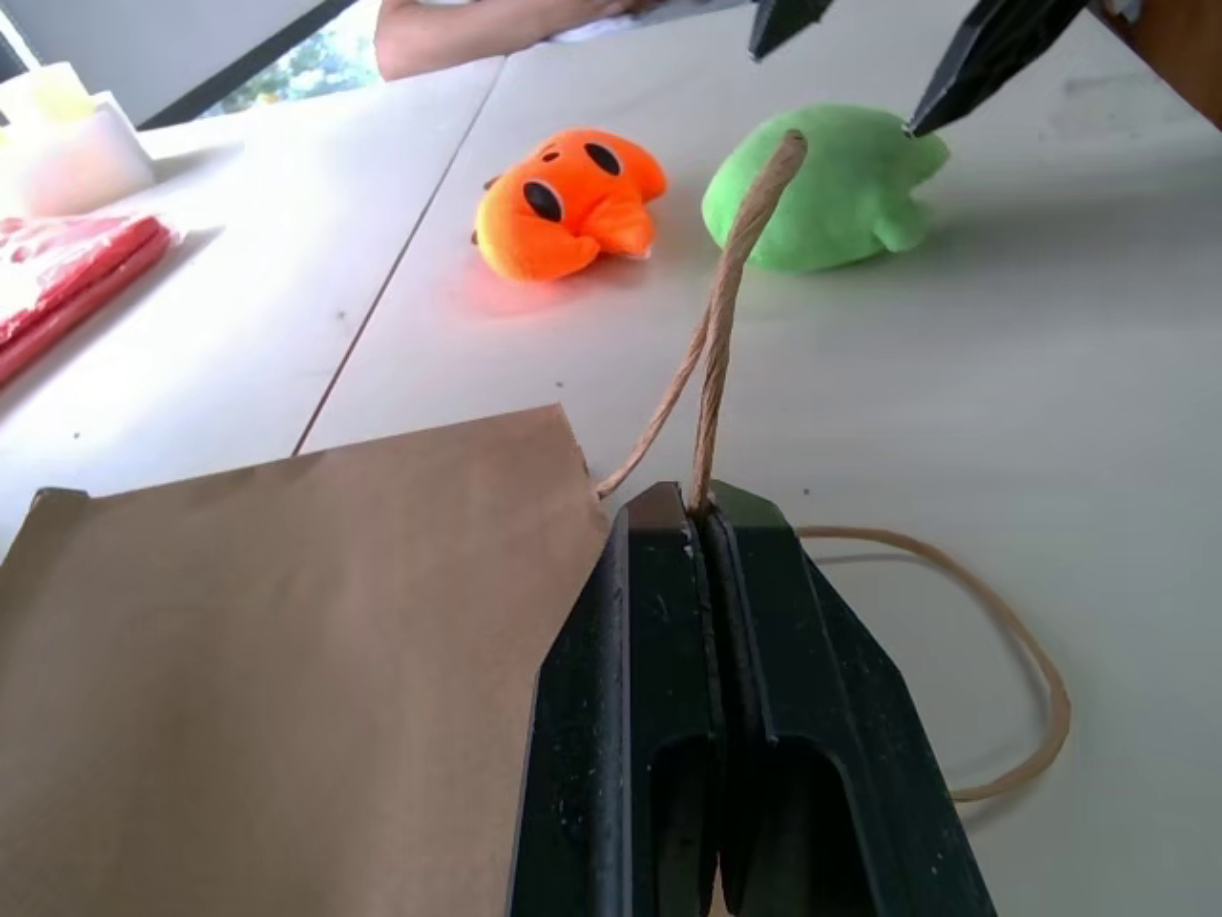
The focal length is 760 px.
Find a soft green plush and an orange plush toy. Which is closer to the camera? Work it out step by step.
Soft green plush: at (846, 211), depth ≈ 28.3 cm
Orange plush toy: at (566, 205), depth ≈ 32.8 cm
Depths: 28.3 < 32.8
Closer to the camera: soft green plush
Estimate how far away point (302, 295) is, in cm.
40.2
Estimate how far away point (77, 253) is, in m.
0.455
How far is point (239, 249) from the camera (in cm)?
47.4
